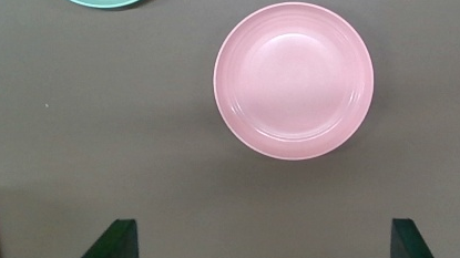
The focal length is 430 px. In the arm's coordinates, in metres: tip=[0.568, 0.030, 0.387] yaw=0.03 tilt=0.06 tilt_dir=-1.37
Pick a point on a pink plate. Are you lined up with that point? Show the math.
Pink plate: pixel (293, 79)
Where the gripper would land: (281, 71)
Error right in the picture ≈ 0.015 m
Error up in the picture ≈ -0.010 m
Picture right, in the arm's axes = (cos(yaw), sin(yaw)) = (cos(0.03), sin(0.03)) = (1.000, 0.030)
Picture up, in the arm's axes = (-sin(yaw), cos(yaw)) = (-0.030, 1.000)
Move = error right · picture right + error up · picture up = 0.015 · (1.000, 0.030) + (-0.010) · (-0.030, 1.000) = (0.015, -0.010) m
New position = tip + move = (0.568, 0.030) + (0.015, -0.010) = (0.583, 0.020) m
Distance to move = √(0.015² + (-0.010)²) = 0.018 m
Lined up (within 0.02 m)? 0.018 < 0.02, so yes
